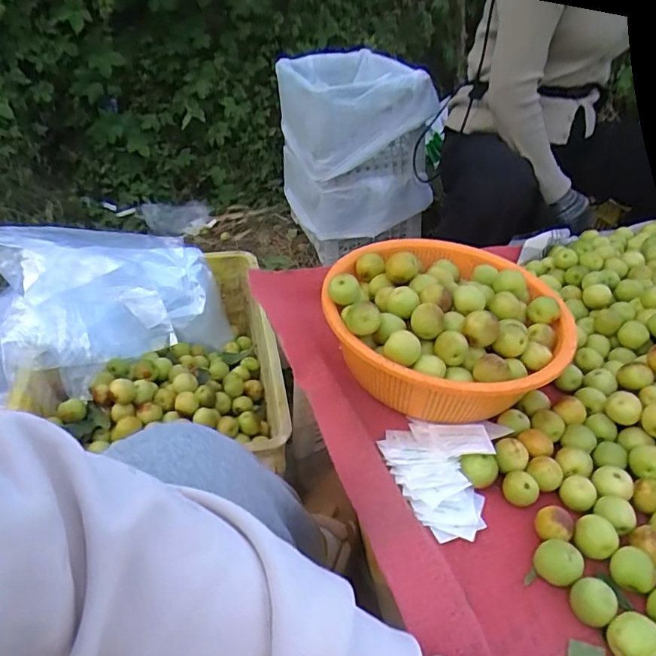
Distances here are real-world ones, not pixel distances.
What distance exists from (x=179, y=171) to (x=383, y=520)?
186.5 centimetres

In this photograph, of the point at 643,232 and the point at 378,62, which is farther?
the point at 378,62

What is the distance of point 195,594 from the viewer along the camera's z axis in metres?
0.259

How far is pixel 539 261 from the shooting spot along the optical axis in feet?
2.622

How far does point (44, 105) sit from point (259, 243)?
0.727 meters

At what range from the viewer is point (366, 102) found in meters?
1.291

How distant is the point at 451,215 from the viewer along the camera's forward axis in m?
0.996

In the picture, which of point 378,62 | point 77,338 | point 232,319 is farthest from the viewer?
point 378,62

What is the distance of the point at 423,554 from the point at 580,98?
107.3 cm

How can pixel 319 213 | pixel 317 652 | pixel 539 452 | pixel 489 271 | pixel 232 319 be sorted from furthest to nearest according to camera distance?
1. pixel 319 213
2. pixel 232 319
3. pixel 489 271
4. pixel 539 452
5. pixel 317 652

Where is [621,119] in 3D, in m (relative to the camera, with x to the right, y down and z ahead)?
(0.685, -0.488, 1.231)

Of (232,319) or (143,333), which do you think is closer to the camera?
(143,333)

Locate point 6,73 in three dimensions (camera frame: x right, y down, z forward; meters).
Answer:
(-0.860, -0.681, 1.408)

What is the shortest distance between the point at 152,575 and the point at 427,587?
222 mm

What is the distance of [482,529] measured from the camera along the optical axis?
0.466m

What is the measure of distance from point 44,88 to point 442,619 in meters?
1.711

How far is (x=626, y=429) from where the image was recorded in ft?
1.771

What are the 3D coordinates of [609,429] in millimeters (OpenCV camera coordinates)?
(291, 105, 545)

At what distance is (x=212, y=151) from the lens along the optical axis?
6.752ft

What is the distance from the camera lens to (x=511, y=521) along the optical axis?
0.478 meters

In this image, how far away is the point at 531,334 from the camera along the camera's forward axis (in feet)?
1.847

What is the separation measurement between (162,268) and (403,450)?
1.959 ft

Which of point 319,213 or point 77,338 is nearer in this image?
point 77,338
